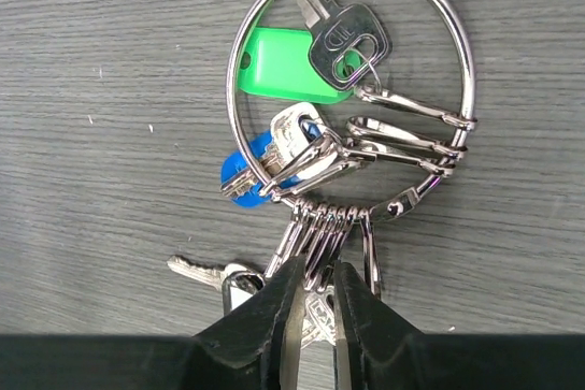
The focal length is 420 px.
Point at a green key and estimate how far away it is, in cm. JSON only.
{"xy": [276, 70], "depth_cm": 14.3}
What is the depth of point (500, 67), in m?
0.120
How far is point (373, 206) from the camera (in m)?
0.146
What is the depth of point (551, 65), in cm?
11.5
